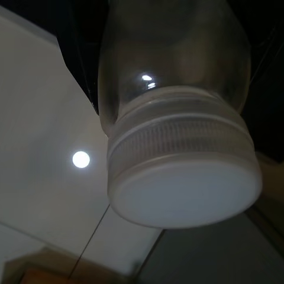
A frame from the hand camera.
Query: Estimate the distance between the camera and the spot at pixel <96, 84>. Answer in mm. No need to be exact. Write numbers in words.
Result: Eighty-two millimetres
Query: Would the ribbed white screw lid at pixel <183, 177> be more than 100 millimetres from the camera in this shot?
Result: No
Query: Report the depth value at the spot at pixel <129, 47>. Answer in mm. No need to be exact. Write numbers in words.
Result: Seventy-one millimetres
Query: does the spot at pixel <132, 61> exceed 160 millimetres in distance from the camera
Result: No
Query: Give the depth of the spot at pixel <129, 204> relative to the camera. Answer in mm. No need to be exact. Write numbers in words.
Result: Sixty-nine millimetres
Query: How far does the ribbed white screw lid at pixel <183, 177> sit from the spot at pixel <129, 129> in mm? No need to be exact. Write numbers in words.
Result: Nineteen millimetres
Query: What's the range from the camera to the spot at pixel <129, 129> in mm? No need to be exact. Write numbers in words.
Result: Sixty-three millimetres
